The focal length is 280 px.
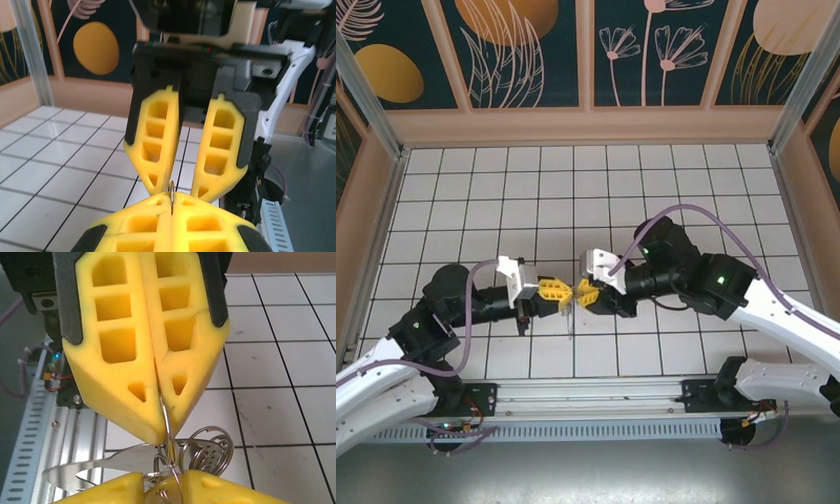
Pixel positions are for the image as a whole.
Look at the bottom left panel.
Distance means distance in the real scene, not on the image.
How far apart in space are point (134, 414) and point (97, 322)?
0.094ft

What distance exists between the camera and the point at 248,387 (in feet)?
1.482

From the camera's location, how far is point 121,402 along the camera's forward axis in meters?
0.078

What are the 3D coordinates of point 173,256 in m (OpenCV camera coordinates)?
(0.002, -0.039, 0.090)

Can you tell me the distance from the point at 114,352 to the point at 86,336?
1.1cm

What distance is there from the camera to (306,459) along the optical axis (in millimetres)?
384

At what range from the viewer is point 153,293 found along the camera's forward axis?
0.084 meters

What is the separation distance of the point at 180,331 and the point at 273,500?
0.178 feet

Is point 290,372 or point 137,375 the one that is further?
point 290,372

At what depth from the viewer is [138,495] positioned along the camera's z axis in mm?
75

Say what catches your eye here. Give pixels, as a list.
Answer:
- ring [169, 445]

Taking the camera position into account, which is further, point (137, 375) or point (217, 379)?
point (217, 379)

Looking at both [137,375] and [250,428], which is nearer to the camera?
[137,375]

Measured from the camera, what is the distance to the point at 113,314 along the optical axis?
87mm

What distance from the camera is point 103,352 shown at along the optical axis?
8.4cm

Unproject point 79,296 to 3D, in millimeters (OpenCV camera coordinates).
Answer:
(-26, -24, 81)

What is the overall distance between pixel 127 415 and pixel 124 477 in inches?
0.77

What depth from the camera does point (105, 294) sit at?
8.1 centimetres
